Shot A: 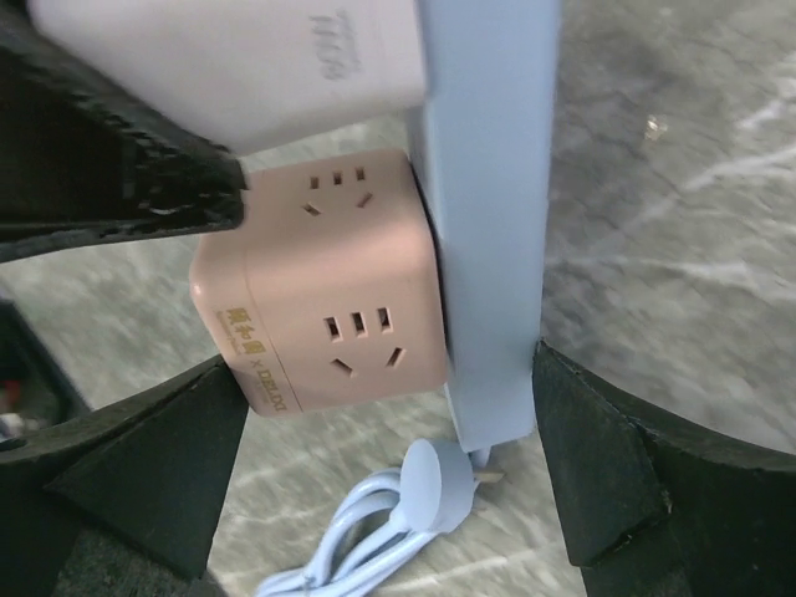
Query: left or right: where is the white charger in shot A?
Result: Left.
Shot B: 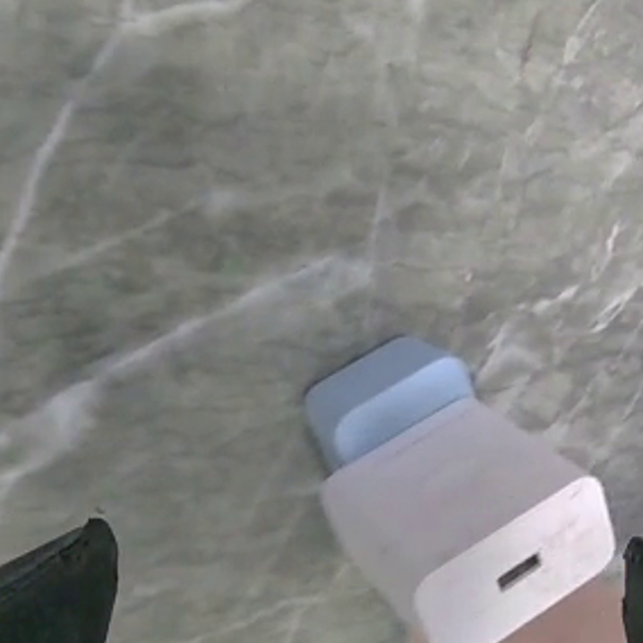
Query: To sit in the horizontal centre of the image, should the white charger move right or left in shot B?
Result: Left.
